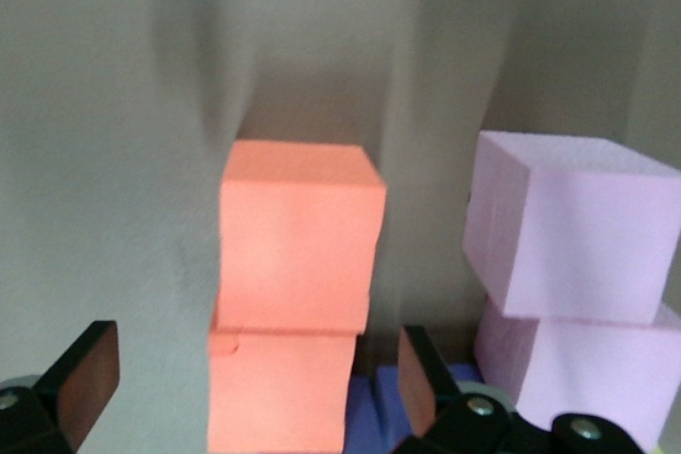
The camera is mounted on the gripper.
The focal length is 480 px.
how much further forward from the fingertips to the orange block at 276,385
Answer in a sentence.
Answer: I'd say 2.8 centimetres.
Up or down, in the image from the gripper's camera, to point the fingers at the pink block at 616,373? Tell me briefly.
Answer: Down, as the camera sees it.
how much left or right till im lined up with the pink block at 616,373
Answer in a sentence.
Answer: My estimate is 14.3 centimetres right.
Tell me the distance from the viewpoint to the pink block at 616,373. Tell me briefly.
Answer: About 19.4 centimetres.
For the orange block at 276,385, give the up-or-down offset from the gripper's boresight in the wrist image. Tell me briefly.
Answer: Target offset 2.9 centimetres down.
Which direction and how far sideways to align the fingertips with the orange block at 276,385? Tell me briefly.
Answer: 0.5 centimetres right, approximately.
